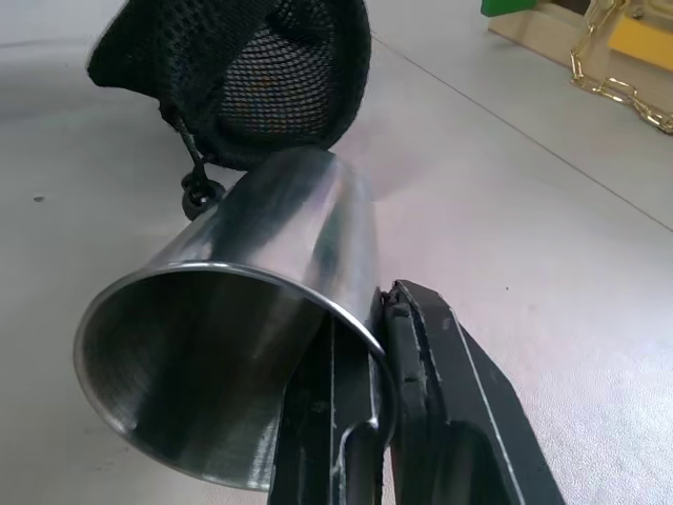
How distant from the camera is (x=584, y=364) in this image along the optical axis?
0.14 meters

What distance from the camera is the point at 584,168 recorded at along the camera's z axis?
0.723 feet

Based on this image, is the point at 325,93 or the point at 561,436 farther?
the point at 325,93

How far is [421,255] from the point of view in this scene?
0.17 meters

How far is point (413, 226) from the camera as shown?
0.18 meters

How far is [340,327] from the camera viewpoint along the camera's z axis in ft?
0.24

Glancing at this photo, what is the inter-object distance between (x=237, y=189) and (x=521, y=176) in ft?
0.54

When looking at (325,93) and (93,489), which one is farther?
(325,93)

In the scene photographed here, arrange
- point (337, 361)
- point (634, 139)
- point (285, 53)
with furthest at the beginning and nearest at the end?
point (634, 139) > point (285, 53) > point (337, 361)

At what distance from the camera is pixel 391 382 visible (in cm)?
6.5

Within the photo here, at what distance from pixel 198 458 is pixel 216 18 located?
0.12 meters

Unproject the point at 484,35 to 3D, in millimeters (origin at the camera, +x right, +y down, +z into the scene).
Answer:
(120, -173, 328)

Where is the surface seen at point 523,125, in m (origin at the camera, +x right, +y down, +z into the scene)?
(0.112, -0.074, 0.244)

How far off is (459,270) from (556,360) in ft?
0.15

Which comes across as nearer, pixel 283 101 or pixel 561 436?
pixel 561 436

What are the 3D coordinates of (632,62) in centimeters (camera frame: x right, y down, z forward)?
(19.0, -12.0, 26.2)

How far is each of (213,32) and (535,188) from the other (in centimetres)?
16.4

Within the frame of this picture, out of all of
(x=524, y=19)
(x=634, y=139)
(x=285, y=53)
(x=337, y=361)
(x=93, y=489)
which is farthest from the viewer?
(x=524, y=19)

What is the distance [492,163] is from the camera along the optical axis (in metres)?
0.22

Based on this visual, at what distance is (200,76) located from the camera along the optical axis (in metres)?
0.13

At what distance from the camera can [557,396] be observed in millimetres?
133

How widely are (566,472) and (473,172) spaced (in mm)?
139

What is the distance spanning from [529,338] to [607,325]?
33mm
